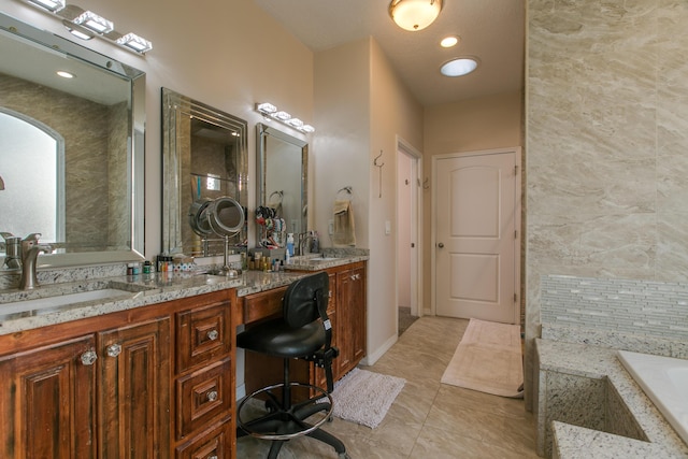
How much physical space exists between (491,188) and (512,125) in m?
0.76

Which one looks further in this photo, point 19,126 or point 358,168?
point 358,168

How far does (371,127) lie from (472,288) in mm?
2474

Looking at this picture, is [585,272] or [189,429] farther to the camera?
[585,272]

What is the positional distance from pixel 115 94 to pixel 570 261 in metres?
2.58

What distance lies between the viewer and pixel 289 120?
2564 millimetres

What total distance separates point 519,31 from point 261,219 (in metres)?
2.59

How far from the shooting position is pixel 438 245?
4.16 m

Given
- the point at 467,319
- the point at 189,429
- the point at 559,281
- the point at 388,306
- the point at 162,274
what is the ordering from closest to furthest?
1. the point at 189,429
2. the point at 162,274
3. the point at 559,281
4. the point at 388,306
5. the point at 467,319

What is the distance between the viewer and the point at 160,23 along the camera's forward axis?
1.72 m

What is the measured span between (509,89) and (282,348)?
150 inches

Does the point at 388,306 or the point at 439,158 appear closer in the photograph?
the point at 388,306

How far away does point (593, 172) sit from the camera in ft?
5.97

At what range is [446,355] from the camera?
2.89m

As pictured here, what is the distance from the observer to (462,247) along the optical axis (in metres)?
4.04

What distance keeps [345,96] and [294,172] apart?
2.67 feet

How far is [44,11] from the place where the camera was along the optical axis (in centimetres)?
130

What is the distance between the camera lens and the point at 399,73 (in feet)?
10.9

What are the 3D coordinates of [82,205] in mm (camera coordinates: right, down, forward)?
(-1170, -106, 1435)

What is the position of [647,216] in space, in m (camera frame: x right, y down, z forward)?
(1.64, -0.07, 1.73)

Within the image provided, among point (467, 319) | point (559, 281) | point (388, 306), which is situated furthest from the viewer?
point (467, 319)

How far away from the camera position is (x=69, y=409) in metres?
0.92

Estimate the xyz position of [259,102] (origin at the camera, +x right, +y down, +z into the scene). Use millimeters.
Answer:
(-623, -936, 2369)
